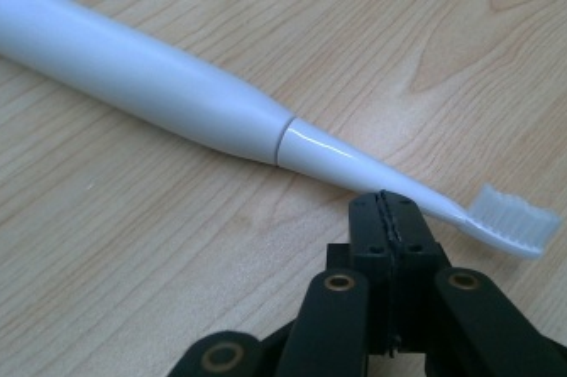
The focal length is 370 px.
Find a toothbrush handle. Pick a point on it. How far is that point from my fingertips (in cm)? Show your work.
Where the fingertips would meet: at (371, 227), depth: about 11.4 cm
Toothbrush handle: at (60, 38), depth: about 11.0 cm
Forward = object depth - fingertip depth = 11.0 - 11.4 = -0.4 cm
Right of the fingertips: about -9.4 cm
Down from the fingertips: about -5.7 cm
Total distance = sqrt(forward^2 + right^2 + down^2) = sqrt((-0.4)^2 + (-9.4)^2 + (-5.7)^2) = 11.0 cm
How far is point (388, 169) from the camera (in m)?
0.096
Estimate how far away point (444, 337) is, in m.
0.070
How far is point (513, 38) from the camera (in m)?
0.149
